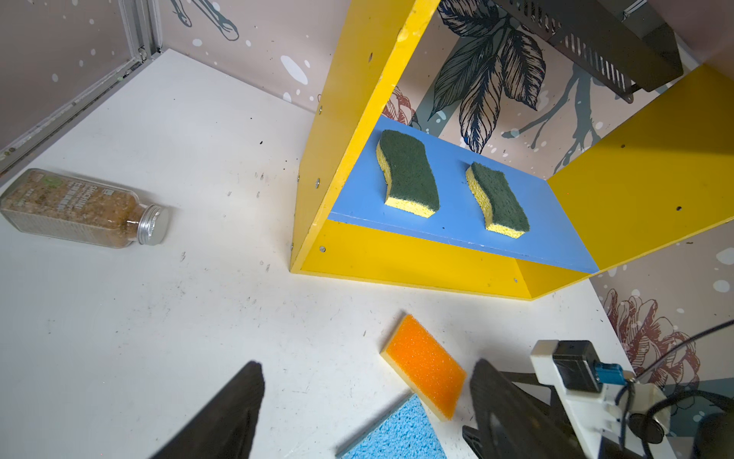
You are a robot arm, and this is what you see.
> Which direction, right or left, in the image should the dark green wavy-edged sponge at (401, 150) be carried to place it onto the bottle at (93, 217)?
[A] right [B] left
B
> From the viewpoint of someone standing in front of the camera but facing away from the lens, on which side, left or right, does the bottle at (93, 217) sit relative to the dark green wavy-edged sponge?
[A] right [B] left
B
